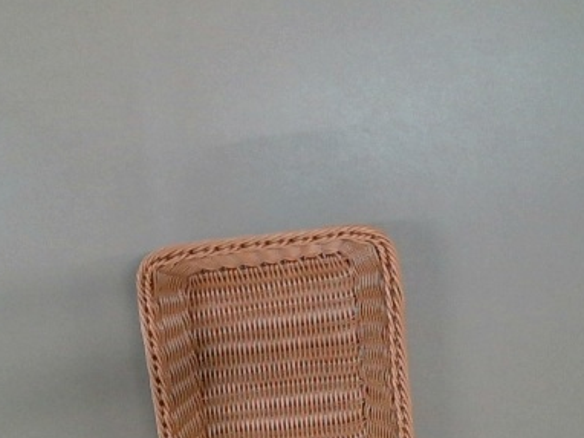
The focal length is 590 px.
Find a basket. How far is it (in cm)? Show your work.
Pixel: (275, 349)
Opposite edges: (156, 419), (406, 391)
Span in pixels = sqrt((406 - 156)**2 + (419 - 391)**2) = 252 px
Real span ~ 24.3 cm
Depth = focal length * real span / span in pixels = 590 * 24.3 / 252 = 56.9 cm
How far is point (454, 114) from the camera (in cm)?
57.6
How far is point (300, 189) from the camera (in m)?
0.591
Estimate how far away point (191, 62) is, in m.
0.577
